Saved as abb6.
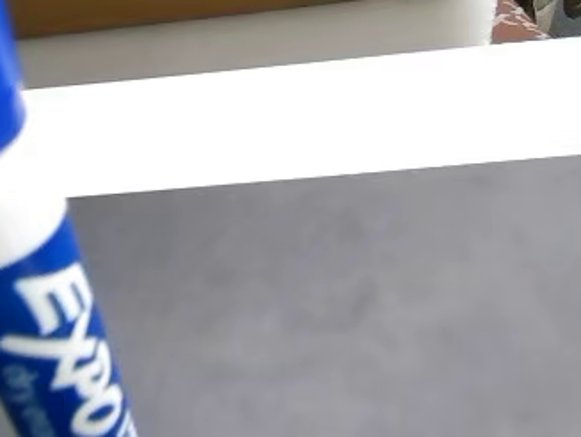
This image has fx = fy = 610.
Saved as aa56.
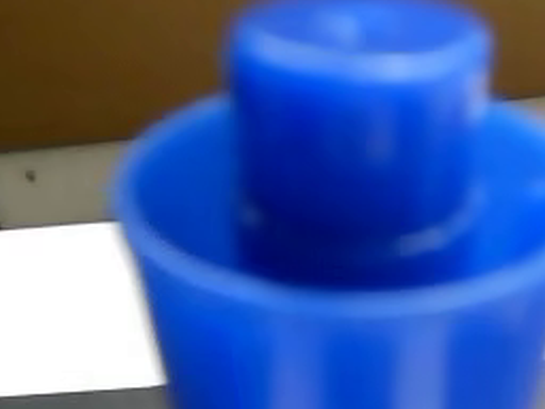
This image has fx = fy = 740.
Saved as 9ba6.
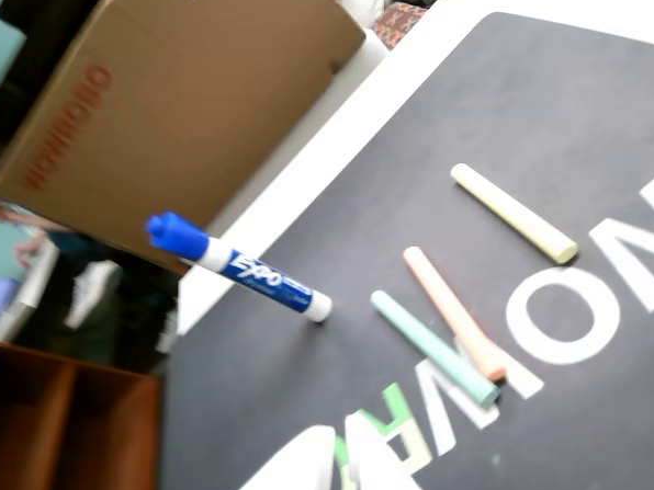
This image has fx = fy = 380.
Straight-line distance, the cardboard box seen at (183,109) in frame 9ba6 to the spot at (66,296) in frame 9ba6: 169 centimetres.
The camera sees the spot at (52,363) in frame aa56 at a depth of 20 centimetres.
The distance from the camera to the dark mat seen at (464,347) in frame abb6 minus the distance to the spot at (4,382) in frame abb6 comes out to 8 centimetres.
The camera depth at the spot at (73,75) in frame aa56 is 36 centimetres.
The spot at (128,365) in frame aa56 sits 20 centimetres from the camera.
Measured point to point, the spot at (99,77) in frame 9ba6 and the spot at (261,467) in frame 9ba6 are 39 centimetres apart.
